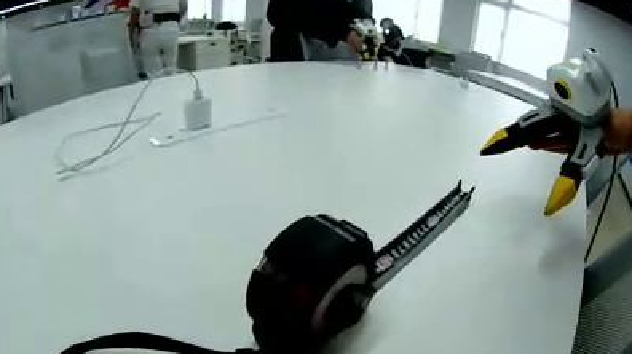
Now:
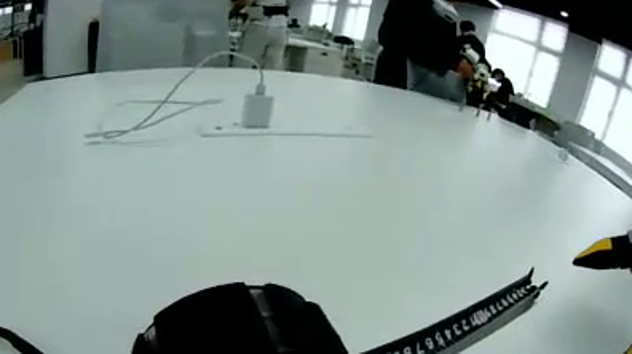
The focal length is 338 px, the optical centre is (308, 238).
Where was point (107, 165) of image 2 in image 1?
[93, 191]
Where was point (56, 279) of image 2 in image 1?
[112, 288]
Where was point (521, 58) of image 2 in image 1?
[404, 2]
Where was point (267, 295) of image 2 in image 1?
[323, 218]
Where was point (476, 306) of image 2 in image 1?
[427, 214]
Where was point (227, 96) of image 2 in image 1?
[164, 107]
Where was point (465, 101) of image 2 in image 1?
[360, 59]
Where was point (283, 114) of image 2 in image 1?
[218, 110]
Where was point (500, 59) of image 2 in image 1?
[384, 7]
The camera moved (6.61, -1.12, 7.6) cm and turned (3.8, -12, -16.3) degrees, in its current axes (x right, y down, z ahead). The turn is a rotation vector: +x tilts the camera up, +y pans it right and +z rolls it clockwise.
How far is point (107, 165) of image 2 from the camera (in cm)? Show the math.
In image 1: (93, 191)
Lens distortion: too large to triangulate
Depth by eye ≈ 33.3 cm
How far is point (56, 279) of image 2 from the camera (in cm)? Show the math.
In image 1: (112, 288)
Lens distortion: too large to triangulate
Depth by eye ≈ 19.2 cm
